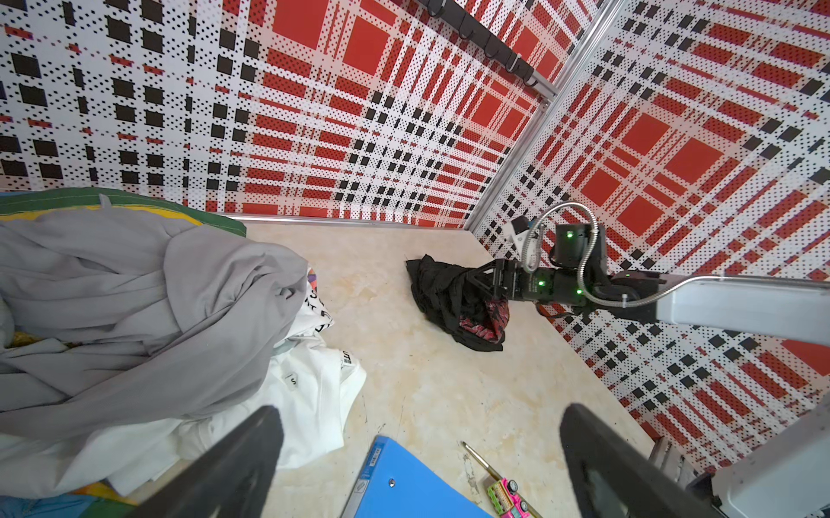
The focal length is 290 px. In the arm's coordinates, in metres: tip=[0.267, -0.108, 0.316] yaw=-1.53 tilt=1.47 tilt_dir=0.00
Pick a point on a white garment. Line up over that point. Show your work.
White garment: at (315, 378)
Where the gripper would land: below the image
Offset right in the image ≈ -0.030 m
Offset up in the image ≈ 0.172 m
Image right, in the arm's axes = (cos(yaw), sin(yaw)) = (cos(-1.53), sin(-1.53)) = (0.041, -0.999)
Image up, in the arm's axes = (-sin(yaw), cos(yaw)) = (0.999, 0.041)
Move = offset right * image right + offset up * image up = -0.030 * (0.041, -0.999) + 0.172 * (0.999, 0.041) = (0.171, 0.037) m
Goal = tip + move = (0.267, -0.108) + (0.171, 0.037) = (0.438, -0.071) m
Distance to move = sqrt(0.171^2 + 0.037^2) = 0.175 m
Lined up before moving (within 0.02 m)? 0.175 >= 0.02, so no
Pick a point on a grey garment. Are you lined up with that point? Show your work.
Grey garment: at (177, 299)
Where the gripper would land: below the image
Offset right in the image ≈ -0.174 m
Offset up in the image ≈ 0.160 m
Image right, in the arm's axes = (cos(yaw), sin(yaw)) = (cos(-1.53), sin(-1.53)) = (0.041, -0.999)
Image up, in the arm's axes = (-sin(yaw), cos(yaw)) = (0.999, 0.041)
Move = offset right * image right + offset up * image up = -0.174 * (0.041, -0.999) + 0.160 * (0.999, 0.041) = (0.153, 0.180) m
Goal = tip + move = (0.267, -0.108) + (0.153, 0.180) = (0.420, 0.072) m
Distance to move = sqrt(0.153^2 + 0.180^2) = 0.236 m
Lined up (within 0.02 m)? 0.236 >= 0.02, so no
